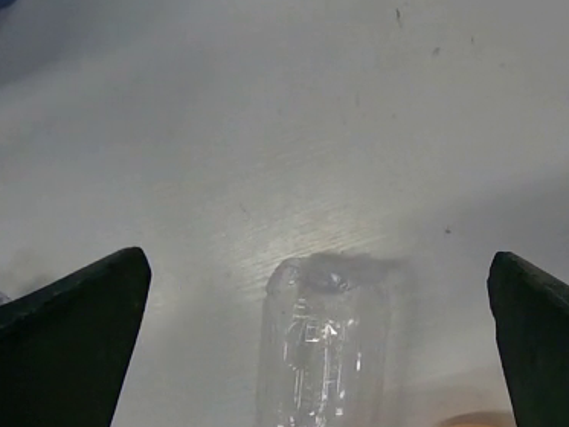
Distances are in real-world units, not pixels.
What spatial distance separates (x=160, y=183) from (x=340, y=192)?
4.39 inches

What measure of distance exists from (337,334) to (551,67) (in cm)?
18.5

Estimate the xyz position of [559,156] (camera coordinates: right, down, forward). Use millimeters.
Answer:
(143, -30, 300)

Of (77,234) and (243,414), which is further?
(77,234)

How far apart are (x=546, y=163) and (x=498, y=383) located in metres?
0.119

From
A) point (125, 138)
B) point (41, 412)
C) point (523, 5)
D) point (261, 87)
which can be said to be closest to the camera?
point (41, 412)

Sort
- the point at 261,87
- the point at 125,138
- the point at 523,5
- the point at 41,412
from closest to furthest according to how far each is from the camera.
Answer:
the point at 41,412
the point at 523,5
the point at 261,87
the point at 125,138

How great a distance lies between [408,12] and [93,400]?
0.885 ft

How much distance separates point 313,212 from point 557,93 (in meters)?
0.146

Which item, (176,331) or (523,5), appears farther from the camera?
(176,331)

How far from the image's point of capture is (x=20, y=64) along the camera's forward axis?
0.400 m

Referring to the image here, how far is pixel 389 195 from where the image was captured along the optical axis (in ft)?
1.074

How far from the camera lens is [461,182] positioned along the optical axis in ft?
1.035

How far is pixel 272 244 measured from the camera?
34.8 centimetres

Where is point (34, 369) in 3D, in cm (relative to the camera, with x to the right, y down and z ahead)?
(-4.0, 2.5, 10.1)

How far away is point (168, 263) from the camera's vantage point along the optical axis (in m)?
0.368

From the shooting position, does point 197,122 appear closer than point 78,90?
Yes

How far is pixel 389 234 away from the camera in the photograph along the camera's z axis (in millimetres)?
328

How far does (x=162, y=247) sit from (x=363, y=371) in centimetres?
14.0

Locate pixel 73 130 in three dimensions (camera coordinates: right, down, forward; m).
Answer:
(-0.132, -0.053, 0.388)

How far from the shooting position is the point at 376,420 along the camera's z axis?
13.04 inches

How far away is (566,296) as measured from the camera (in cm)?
10.7

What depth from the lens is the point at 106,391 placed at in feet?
0.429
